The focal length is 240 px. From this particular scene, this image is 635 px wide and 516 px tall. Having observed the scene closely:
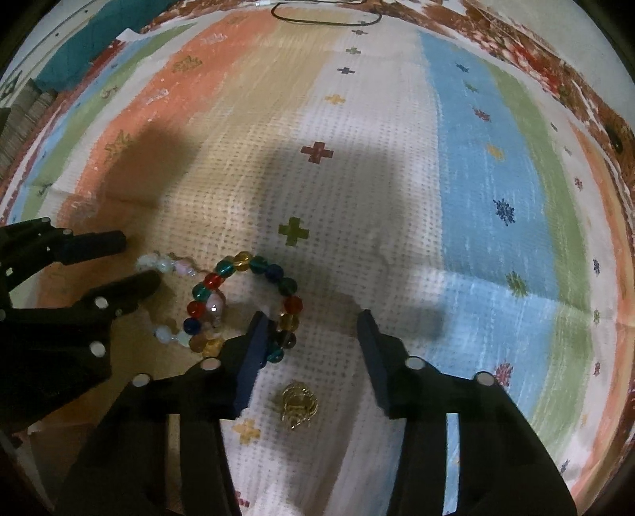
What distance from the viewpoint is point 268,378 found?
0.358 ft

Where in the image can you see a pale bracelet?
(162,263)

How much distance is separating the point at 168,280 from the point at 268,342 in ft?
0.23

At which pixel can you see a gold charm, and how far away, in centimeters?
(298, 404), 10.6 centimeters

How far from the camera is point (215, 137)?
0.15m

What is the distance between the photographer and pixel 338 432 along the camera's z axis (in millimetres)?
101

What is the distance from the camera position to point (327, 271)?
12.3cm

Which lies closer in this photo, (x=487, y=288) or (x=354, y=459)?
(x=354, y=459)

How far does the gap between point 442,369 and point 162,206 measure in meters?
0.19

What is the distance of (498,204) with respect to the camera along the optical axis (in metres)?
0.14

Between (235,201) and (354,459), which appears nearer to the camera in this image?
(354,459)

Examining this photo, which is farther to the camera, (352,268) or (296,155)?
(296,155)

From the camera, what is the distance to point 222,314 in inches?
4.64

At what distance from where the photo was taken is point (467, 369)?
107mm

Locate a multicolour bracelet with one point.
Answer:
[212,281]

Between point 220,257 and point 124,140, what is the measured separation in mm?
169

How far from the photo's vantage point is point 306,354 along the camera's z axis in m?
0.11

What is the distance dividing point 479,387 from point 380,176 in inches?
4.89

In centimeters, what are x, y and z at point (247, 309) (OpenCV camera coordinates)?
(-3.5, 2.5, 11.9)

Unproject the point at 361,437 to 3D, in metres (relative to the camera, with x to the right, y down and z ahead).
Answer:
(0.023, 0.091, 0.100)
